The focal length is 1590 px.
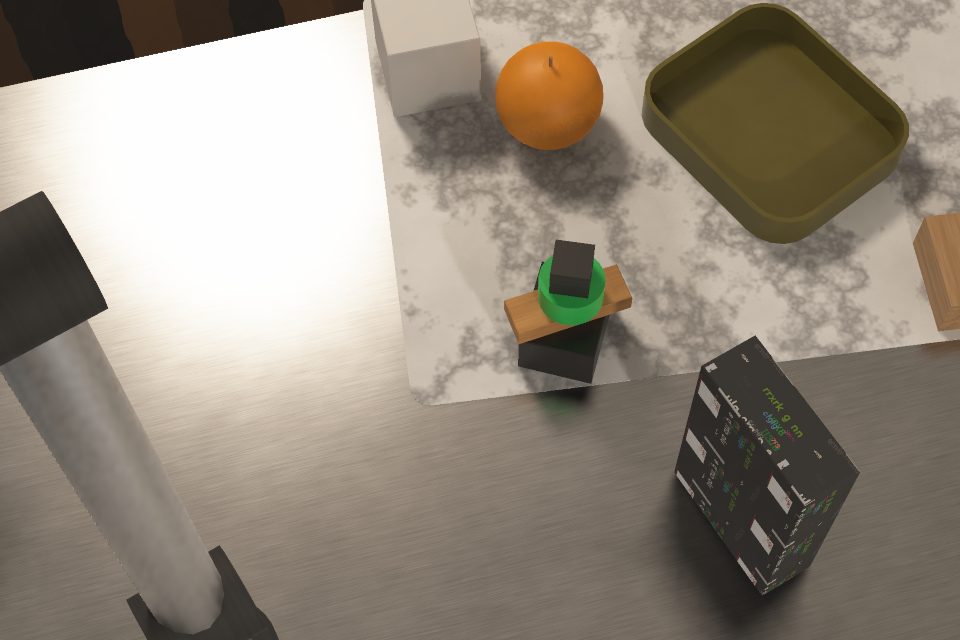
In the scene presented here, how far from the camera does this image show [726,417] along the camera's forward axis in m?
0.93

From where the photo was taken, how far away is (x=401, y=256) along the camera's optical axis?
1.15m

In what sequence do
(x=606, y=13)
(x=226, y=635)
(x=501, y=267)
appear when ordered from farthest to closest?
1. (x=606, y=13)
2. (x=501, y=267)
3. (x=226, y=635)

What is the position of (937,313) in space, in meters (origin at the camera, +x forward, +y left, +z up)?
(1.117, -0.322, 0.005)

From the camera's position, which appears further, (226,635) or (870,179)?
(870,179)

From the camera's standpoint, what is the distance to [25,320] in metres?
0.63

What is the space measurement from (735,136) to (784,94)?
0.181 feet

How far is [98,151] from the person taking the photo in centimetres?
119.9

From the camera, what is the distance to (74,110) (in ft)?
3.99

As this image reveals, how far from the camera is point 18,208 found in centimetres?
64.3

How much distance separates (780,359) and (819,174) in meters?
0.16

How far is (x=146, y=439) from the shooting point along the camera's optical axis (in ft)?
2.51

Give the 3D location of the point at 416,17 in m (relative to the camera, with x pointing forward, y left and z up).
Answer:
(1.156, 0.046, 0.220)

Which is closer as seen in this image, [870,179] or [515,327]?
[515,327]

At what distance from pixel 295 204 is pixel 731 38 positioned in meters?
0.36

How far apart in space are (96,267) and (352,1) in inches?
25.11

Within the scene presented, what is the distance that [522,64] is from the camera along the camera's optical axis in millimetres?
1146
